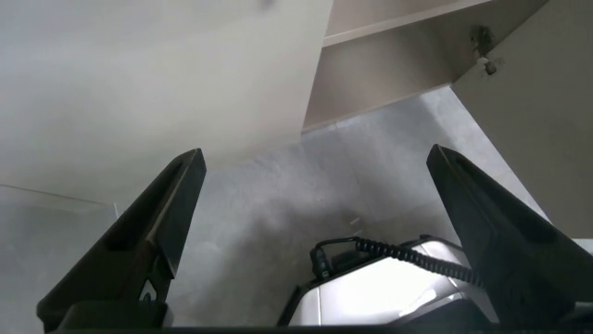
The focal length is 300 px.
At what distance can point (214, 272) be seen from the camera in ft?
2.193

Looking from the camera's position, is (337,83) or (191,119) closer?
(191,119)

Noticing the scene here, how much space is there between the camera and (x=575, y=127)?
0.486 m

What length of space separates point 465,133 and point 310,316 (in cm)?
62.7

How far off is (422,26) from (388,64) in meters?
0.129

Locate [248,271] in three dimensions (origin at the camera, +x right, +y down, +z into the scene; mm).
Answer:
(-103, 224, 675)

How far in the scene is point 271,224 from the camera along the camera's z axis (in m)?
0.700

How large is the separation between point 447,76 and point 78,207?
0.785m

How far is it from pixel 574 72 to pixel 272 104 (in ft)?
1.512

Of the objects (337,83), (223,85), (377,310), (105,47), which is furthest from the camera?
(337,83)

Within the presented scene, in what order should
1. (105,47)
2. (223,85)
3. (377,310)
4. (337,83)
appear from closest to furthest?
(105,47) → (223,85) → (377,310) → (337,83)

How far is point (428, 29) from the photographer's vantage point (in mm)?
679

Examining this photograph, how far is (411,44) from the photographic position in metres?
0.678

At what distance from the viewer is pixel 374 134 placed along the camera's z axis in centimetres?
76.8

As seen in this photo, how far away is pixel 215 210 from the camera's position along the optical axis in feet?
2.284

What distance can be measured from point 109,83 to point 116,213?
502mm

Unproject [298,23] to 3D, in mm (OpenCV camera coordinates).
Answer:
(4, -138, 280)

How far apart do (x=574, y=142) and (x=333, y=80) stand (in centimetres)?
44.2

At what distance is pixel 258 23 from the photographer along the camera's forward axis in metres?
0.256

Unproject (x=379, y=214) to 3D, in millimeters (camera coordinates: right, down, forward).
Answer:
(203, 104, 723)

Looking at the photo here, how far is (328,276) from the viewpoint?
0.469 metres

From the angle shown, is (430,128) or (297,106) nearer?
(297,106)

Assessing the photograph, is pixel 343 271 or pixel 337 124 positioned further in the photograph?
pixel 337 124
